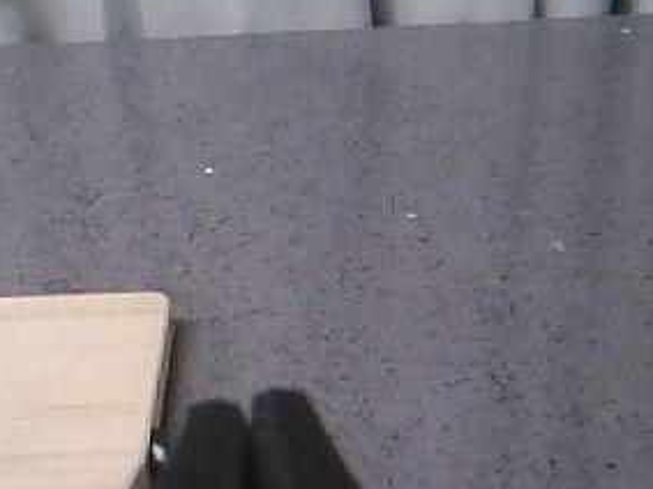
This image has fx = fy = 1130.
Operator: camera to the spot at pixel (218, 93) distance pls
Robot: 69.6 cm
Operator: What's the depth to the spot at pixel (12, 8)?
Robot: 77.1 cm
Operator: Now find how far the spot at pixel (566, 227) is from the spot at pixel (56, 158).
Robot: 28.3 cm
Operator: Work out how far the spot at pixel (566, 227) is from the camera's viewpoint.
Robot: 55.8 cm
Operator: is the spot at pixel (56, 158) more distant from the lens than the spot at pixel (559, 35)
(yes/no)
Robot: no
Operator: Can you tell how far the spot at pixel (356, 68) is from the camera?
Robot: 72.1 cm
